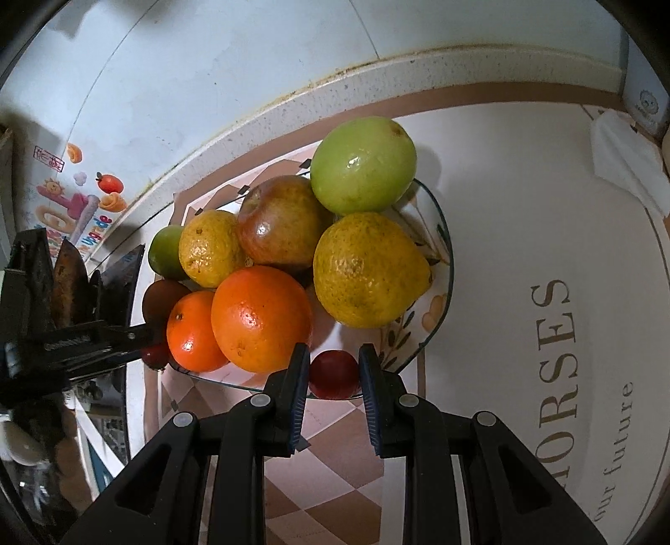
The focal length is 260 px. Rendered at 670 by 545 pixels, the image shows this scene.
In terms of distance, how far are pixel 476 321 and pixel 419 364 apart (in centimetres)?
4.3

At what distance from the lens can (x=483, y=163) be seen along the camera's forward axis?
158 mm

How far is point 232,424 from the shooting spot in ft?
0.20

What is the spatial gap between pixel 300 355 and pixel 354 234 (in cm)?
5.7

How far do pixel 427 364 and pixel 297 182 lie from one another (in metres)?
0.13

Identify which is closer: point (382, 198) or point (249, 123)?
point (382, 198)

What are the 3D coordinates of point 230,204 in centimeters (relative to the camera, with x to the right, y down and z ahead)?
(-10.1, -7.9, 23.3)

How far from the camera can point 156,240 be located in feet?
0.66

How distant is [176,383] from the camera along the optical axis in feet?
0.76

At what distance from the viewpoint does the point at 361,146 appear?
11.3 centimetres

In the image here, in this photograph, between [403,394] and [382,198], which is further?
[382,198]

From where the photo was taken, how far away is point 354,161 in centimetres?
11.5

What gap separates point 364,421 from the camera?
146 mm

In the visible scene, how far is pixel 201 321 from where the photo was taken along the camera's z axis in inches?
6.23

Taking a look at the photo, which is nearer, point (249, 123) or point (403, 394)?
point (403, 394)

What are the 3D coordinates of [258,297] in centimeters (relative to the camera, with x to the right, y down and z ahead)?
(-3.8, 0.7, 12.8)

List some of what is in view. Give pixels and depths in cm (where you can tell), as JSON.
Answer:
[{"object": "red apple", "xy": [281, 222], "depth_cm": 14.0}, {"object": "glass plate", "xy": [448, 251]}, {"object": "green apple", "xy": [364, 165], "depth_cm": 11.5}, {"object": "yellow citrus", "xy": [364, 270], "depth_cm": 10.8}]

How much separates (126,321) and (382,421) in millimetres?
442
